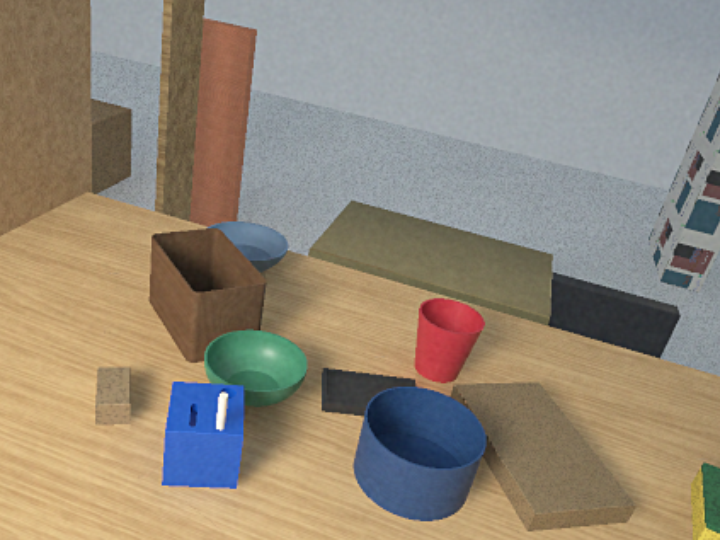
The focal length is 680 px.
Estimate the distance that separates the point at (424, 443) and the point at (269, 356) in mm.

204

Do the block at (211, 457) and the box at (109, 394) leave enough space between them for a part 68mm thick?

No

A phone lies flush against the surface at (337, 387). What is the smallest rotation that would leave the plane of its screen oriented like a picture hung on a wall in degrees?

90

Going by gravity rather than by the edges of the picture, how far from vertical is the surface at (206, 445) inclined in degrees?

0

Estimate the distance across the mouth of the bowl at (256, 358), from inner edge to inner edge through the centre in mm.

109

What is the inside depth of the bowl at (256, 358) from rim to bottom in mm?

39

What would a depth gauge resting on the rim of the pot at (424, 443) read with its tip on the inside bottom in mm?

62

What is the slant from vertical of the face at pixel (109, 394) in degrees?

90

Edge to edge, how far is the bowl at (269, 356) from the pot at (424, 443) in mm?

84

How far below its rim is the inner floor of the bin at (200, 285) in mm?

94

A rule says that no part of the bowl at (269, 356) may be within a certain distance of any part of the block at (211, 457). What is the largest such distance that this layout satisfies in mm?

21

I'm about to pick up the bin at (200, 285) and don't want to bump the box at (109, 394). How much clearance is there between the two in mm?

78

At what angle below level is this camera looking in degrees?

27

